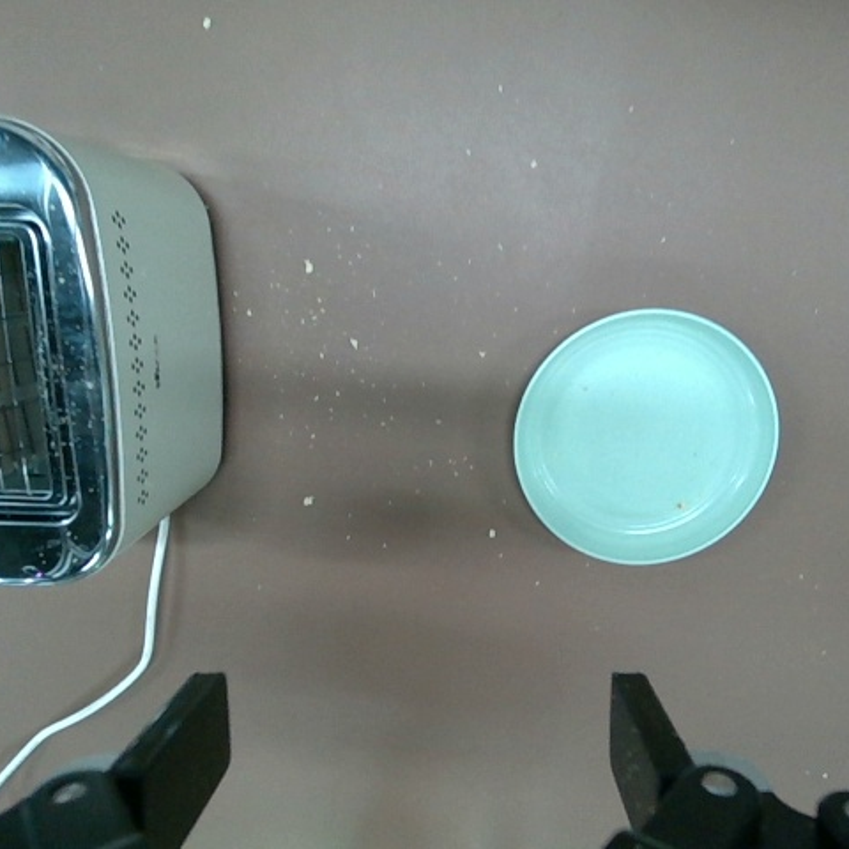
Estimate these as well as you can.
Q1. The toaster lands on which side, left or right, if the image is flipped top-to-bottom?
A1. left

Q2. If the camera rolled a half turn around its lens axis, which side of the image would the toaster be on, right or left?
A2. right

